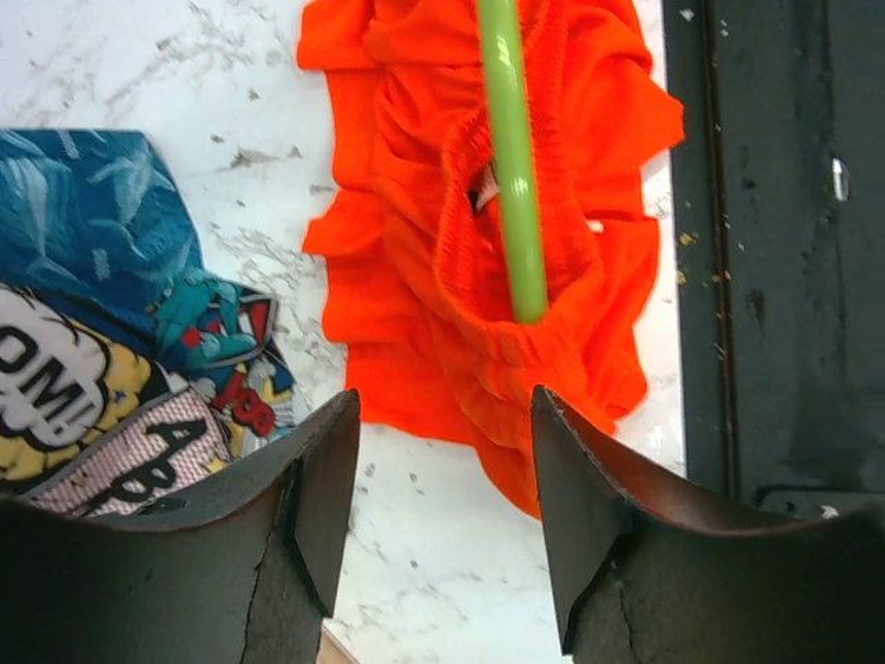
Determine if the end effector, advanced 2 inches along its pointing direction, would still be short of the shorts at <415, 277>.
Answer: yes
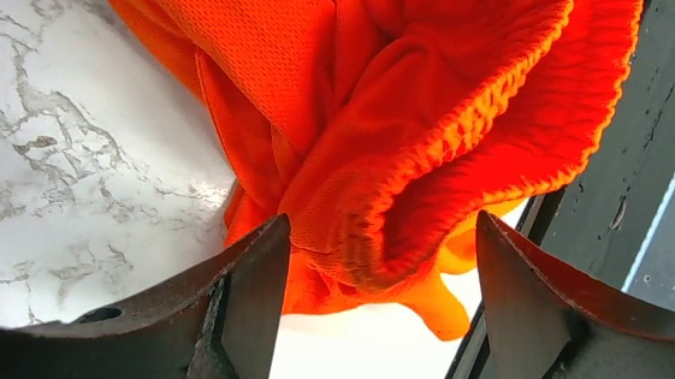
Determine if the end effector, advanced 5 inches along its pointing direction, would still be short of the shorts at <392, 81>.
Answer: no
